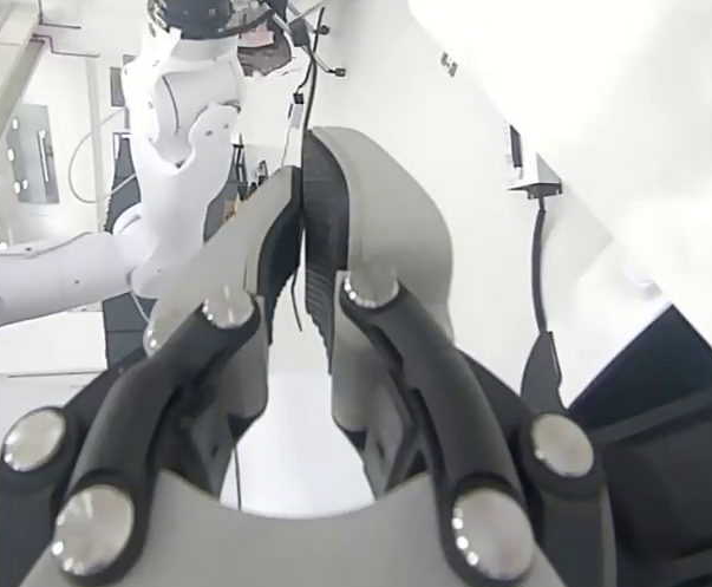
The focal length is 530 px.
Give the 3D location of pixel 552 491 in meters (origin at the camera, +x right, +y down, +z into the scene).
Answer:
(0.024, 0.023, 0.077)

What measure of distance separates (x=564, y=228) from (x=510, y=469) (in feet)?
4.727

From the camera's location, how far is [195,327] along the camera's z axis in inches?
3.26

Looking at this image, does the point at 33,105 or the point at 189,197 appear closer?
the point at 189,197

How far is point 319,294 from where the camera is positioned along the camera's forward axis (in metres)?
0.121

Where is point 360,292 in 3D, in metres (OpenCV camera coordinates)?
(0.000, -0.001, 0.089)

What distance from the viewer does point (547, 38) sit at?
435 millimetres

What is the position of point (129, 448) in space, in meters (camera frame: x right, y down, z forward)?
(-0.028, 0.018, 0.069)

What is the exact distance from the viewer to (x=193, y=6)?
35.1 cm

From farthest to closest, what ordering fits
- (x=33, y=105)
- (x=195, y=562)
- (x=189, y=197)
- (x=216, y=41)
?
(x=33, y=105), (x=189, y=197), (x=216, y=41), (x=195, y=562)

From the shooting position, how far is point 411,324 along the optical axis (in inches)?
3.42

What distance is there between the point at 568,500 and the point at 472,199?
5.866 feet

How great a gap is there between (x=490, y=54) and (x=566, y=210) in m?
0.967

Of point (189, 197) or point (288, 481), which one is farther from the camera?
point (189, 197)

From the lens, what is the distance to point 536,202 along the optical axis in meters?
1.493

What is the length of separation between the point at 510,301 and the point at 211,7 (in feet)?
4.701

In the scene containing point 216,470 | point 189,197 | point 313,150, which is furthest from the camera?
point 189,197

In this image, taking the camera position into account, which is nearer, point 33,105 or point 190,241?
point 190,241

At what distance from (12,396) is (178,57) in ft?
0.996

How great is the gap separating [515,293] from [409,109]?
97.3 centimetres

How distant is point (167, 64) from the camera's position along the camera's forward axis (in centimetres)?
40.3

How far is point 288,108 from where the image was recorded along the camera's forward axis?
3.928 meters

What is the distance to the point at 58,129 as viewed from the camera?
5490 mm
